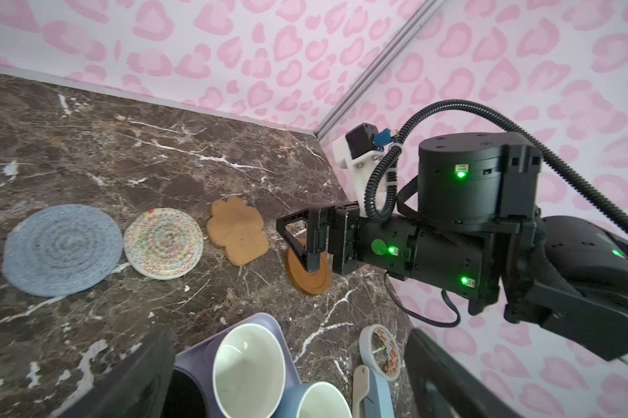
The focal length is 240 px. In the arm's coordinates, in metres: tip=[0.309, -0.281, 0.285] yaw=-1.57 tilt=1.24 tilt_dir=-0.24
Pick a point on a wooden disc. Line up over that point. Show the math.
Wooden disc: at (312, 284)
Where the gripper would land: (140, 398)
Error right in the image ≈ 0.243 m
Error up in the image ≈ 0.172 m
Image right, in the arm's axes = (cos(yaw), sin(yaw)) = (cos(-1.57), sin(-1.57)) = (0.001, -1.000)
Image up, in the arm's axes = (-sin(yaw), cos(yaw)) = (1.000, 0.001)
Move = error right × image right + error up × image up = 0.243 × (0.001, -1.000) + 0.172 × (1.000, 0.001) = (0.172, -0.243) m
New position = tip + move = (0.309, -0.281) + (0.172, -0.243) = (0.481, -0.524) m
Length of the move = √(0.172² + (-0.243)²) = 0.298 m
Lined up already (within 0.02 m)? 0.298 ≥ 0.02, so no
